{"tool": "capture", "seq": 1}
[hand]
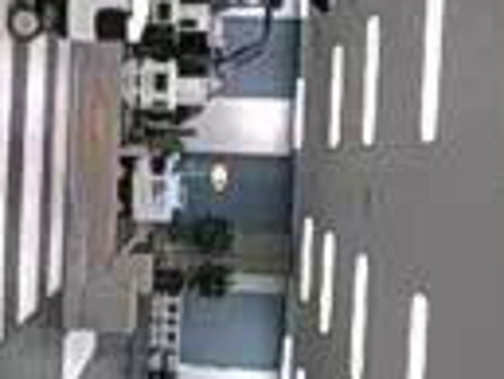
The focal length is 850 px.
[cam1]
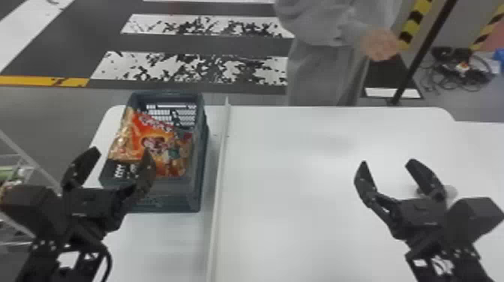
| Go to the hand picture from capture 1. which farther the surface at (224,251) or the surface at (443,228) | The surface at (224,251). |
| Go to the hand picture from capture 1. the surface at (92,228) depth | 24 ft. |
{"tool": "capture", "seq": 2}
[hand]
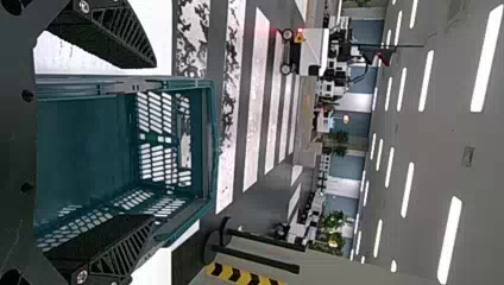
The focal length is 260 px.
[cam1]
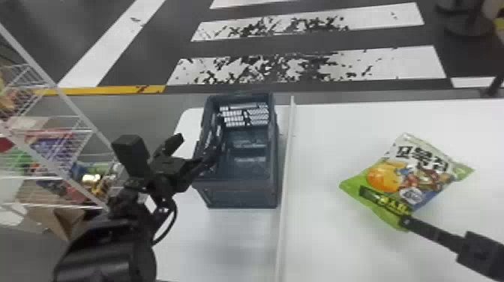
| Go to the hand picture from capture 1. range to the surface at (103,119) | 24 ft. |
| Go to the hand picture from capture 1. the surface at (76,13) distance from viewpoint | 14 ft. |
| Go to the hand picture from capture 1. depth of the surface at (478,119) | 18 ft. |
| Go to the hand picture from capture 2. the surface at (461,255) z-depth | 10 ft. |
